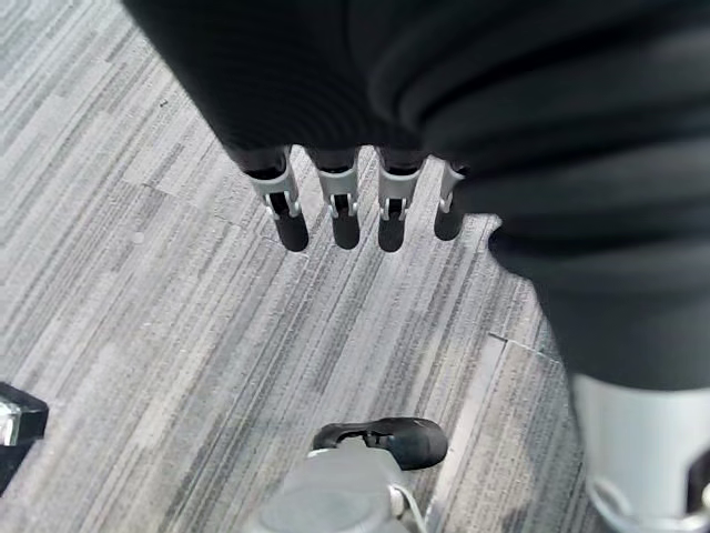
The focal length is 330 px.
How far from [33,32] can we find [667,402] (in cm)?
114.6

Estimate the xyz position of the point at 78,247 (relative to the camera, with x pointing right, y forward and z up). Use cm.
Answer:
(-48.0, 56.6, 5.1)

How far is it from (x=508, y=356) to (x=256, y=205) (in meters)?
0.471

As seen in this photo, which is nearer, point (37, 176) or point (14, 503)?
point (14, 503)

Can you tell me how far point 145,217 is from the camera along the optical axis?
576 millimetres

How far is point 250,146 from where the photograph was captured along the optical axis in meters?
0.089

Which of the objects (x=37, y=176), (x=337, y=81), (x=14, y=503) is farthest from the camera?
(x=37, y=176)

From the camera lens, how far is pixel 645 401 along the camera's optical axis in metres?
0.068

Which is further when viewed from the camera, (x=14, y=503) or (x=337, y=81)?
(x=14, y=503)

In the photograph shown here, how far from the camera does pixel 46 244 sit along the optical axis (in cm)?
57.0

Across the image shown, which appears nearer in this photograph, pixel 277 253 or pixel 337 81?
pixel 337 81

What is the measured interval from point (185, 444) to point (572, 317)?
561 mm

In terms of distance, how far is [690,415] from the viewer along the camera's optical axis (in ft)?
0.217

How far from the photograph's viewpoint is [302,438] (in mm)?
481

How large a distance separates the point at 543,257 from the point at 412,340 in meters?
0.461

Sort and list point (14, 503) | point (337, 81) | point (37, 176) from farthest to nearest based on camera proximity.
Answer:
point (37, 176), point (14, 503), point (337, 81)

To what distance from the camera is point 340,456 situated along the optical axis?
321 millimetres

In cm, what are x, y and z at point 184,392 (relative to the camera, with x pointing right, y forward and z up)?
(-26.5, 49.8, -17.0)

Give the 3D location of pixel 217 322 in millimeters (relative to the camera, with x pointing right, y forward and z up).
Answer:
(-226, 521, -70)

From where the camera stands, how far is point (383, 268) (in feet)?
1.765

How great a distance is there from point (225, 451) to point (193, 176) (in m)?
0.453

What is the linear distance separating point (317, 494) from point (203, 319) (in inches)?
14.43

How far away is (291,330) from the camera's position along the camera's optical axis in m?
0.516
